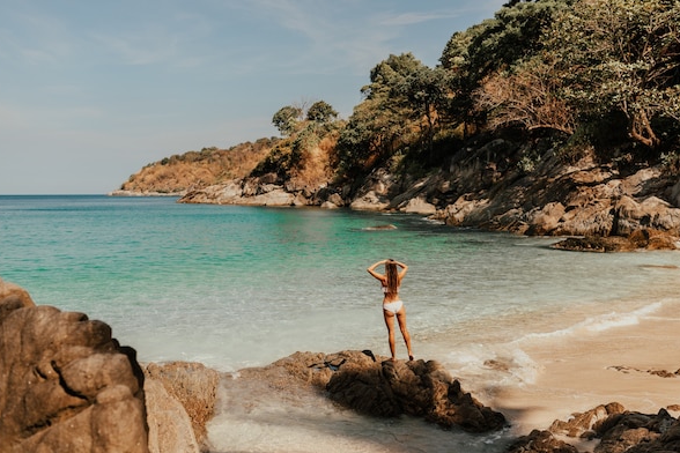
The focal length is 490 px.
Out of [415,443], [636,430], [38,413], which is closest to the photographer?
[38,413]

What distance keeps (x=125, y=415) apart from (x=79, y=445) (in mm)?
336

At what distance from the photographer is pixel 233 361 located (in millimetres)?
9452

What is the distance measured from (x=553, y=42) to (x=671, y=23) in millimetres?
5410

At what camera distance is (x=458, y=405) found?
20.7 feet

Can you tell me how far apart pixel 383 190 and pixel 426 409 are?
188 ft

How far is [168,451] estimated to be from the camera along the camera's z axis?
158 inches

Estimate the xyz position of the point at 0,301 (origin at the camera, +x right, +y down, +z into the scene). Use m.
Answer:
(-2.92, 0.64, 4.29)

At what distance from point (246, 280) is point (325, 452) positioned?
12983 mm

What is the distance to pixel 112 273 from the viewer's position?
19661 millimetres

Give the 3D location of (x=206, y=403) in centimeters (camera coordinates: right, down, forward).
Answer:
(-175, 232, 651)

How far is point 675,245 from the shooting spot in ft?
73.5

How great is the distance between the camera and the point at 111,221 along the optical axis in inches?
2101

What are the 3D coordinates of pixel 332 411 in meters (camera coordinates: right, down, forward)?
(-0.10, 2.49, 6.65)

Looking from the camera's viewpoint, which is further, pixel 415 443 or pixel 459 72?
pixel 459 72

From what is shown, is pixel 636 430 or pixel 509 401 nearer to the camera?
pixel 636 430

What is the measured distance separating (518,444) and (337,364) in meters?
3.30

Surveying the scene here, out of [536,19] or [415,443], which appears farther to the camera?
[536,19]

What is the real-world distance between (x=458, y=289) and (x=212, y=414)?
10.6m

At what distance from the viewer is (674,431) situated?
3914 millimetres

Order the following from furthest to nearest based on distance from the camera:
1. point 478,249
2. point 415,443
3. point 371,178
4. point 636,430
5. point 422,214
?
point 371,178, point 422,214, point 478,249, point 415,443, point 636,430

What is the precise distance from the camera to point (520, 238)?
29.1 metres

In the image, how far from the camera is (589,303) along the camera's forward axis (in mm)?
13241
